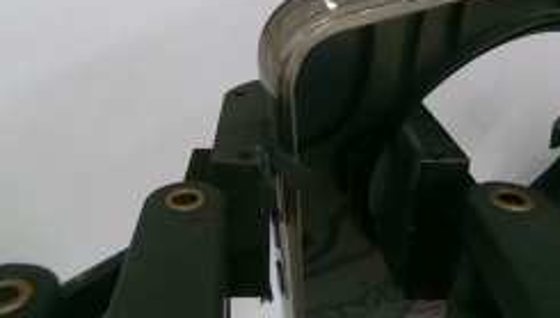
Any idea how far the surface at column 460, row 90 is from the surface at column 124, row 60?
10.7 in

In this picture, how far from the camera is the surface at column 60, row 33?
12.7 in

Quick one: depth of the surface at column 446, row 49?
3.2 in

